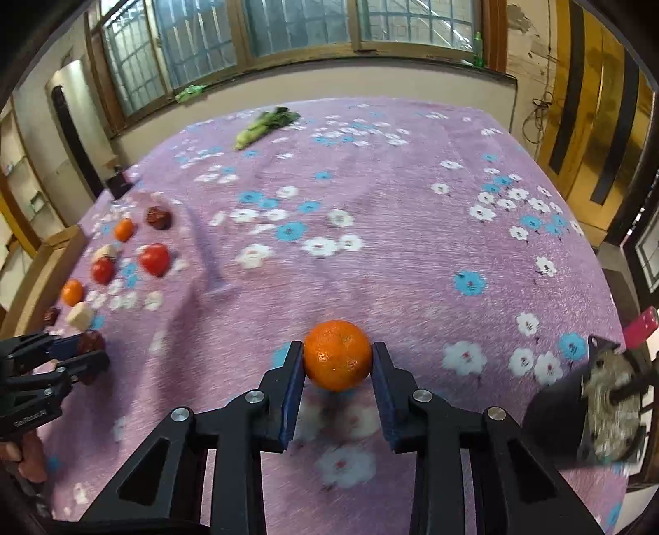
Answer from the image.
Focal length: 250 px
- Is the camera more than 0.08m away from the orange at [337, 355]?
- yes
- What is the depth separation between the point at [191, 348] and the point at [382, 247], the farther of the two? Use metres.
- From the viewpoint, the point at [382, 247] is farther than the point at [191, 348] by approximately 0.045m.
- what is the distance from camera to the point at [213, 149] minus the distance to the point at [326, 441]
Use metres.
- The camera's distance to the point at [213, 149] is greater than its distance to the point at [326, 441] by 0.283m.
- Could you check which is nearer to the camera, the point at [149, 358] or the point at [544, 282]?
- Between the point at [149, 358] and the point at [544, 282], the one closer to the camera is the point at [149, 358].
- More than 0.1m between the camera and the point at [389, 406]?
- no
